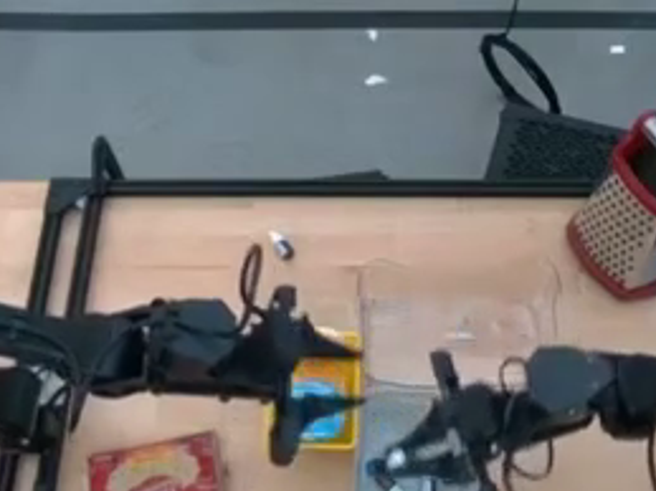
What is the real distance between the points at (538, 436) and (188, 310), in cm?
35.3
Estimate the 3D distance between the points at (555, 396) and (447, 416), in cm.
12.8
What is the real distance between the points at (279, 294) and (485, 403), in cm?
24.4
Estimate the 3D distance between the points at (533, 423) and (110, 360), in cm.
40.4
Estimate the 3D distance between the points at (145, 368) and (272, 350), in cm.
11.6
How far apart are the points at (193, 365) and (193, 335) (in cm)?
2.9
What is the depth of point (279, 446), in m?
0.758
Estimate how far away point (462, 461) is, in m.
0.780
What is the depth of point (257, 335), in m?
0.775
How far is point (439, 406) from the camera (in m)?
0.802
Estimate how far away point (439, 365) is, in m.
0.812
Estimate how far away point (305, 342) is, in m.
0.835
